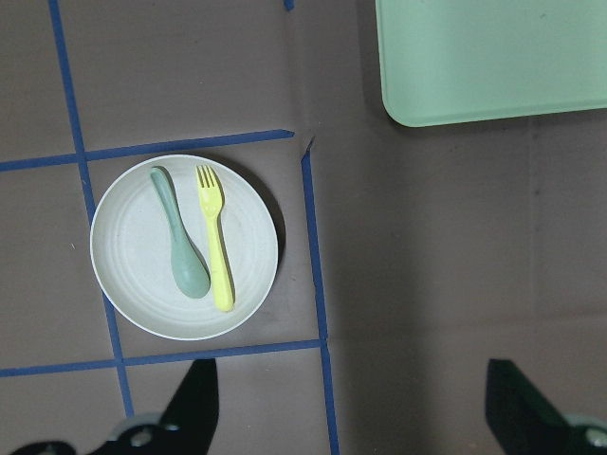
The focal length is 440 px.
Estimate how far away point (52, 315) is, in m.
0.501
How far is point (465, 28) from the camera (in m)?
0.444
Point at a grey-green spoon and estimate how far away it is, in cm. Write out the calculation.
Position in the image: (179, 242)
Edges: (164, 168), (196, 298)
Size in pixels = sqrt((196 - 164)^2 + (298 - 168)^2) = 134 px
True size ≈ 14.7 cm
Depth = focal length * true size / size in pixels = 440 * 14.7 / 134 = 48.3 cm
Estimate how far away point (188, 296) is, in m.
0.494
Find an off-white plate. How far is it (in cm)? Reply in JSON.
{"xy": [134, 255], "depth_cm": 48.7}
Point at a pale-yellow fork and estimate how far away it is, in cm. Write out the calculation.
Position in the image: (216, 247)
Edges: (207, 165), (226, 312)
Size in pixels = sqrt((226 - 207)^2 + (312 - 165)^2) = 148 px
True size ≈ 16.1 cm
Depth = focal length * true size / size in pixels = 440 * 16.1 / 148 = 47.9 cm
